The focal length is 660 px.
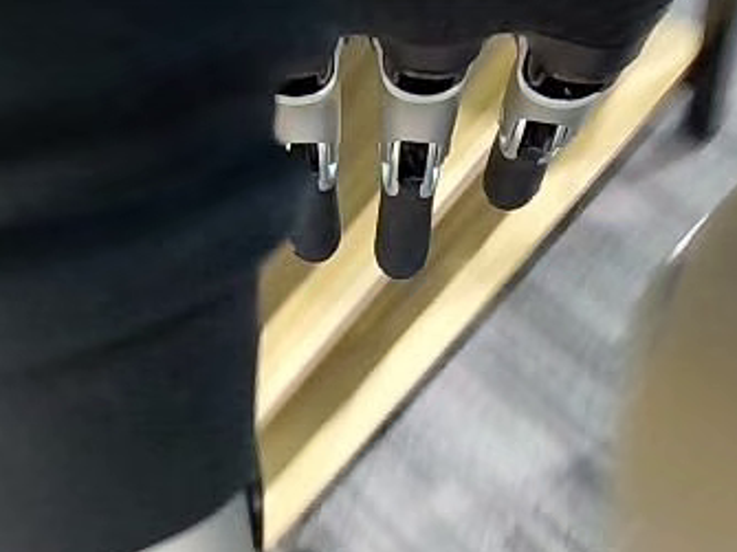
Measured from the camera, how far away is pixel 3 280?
0.045 metres

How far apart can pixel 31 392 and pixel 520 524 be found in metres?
0.551

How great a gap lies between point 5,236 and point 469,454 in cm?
56.0

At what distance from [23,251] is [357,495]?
0.585 m

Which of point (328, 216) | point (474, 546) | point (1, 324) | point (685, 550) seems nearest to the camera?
point (1, 324)

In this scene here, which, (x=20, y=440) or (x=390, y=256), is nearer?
(x=20, y=440)

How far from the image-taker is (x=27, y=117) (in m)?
0.043

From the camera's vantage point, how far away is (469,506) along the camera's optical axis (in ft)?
1.836

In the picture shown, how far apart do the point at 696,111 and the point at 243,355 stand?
0.574 meters

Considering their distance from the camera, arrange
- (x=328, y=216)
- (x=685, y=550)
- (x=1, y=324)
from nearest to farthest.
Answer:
1. (x=1, y=324)
2. (x=685, y=550)
3. (x=328, y=216)

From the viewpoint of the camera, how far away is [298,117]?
129 millimetres

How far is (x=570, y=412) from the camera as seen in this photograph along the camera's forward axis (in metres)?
0.552

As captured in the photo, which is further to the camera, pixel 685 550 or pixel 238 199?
pixel 685 550

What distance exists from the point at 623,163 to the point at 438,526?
0.356m

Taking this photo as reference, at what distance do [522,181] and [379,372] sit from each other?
0.356 metres

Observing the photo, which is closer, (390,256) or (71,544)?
(71,544)

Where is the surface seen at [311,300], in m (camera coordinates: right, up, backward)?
(-0.031, -0.013, -0.347)

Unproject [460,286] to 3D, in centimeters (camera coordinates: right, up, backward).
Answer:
(7.0, -0.8, -50.8)

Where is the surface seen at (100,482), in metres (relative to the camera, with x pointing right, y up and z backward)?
(-0.022, -0.017, -0.054)

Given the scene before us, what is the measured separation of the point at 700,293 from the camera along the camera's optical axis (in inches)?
4.36

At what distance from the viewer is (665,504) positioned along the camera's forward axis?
11.1cm

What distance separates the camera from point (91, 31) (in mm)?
42

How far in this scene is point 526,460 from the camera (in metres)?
0.554
